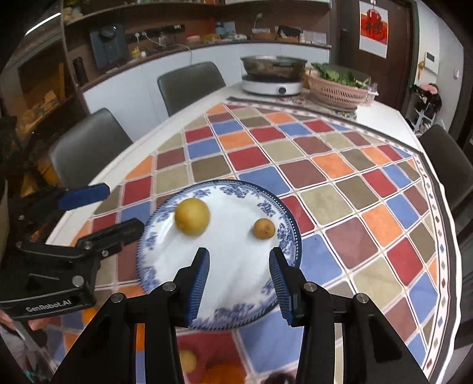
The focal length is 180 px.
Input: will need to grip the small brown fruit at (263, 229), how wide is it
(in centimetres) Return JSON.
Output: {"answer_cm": 2.7}
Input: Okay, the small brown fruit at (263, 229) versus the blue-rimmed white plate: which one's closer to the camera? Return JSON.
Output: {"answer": "blue-rimmed white plate"}
